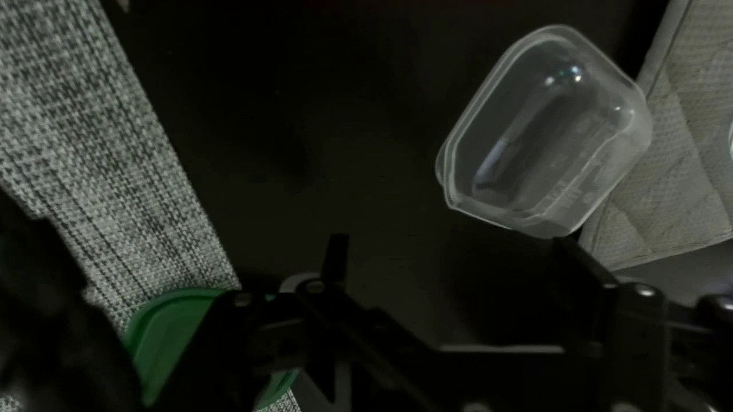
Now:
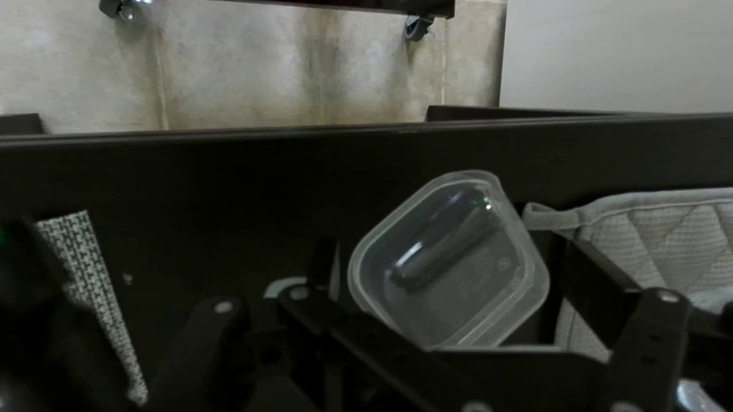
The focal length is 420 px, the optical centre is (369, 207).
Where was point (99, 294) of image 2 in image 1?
[90, 23]
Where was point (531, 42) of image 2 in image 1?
out of view
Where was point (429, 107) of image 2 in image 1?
out of view
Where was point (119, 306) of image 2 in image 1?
[121, 44]
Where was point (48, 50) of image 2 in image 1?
out of view
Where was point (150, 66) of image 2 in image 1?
out of view
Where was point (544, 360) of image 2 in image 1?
on the gripper
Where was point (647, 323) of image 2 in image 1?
on the gripper
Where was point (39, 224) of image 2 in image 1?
out of view
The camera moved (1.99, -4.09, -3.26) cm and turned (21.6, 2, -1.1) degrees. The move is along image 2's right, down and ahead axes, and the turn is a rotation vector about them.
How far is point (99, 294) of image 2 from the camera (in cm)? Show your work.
In image 1: (90, 23)
Lens distortion: small
With the camera's turn undone = (90, 23) rotated by (-21.6, -2, 1.1) degrees = (96, 185)
Parallax in y = 185 − 294 = -109 px
Pixels from centre = 185 − 207 = -22 px
Depth = (focal length × move down − pixels from centre × move ahead) / parallax = (420 × (-4.09) − (-22) × (-3.26)) / (-109) = (-1717.8 − 71.72) / (-109) = -1789.52 / (-109) = 16.4 cm
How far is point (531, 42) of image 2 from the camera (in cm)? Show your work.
In image 1: out of view, so can't triangulate
Estimated depth ≈ 93.5 cm
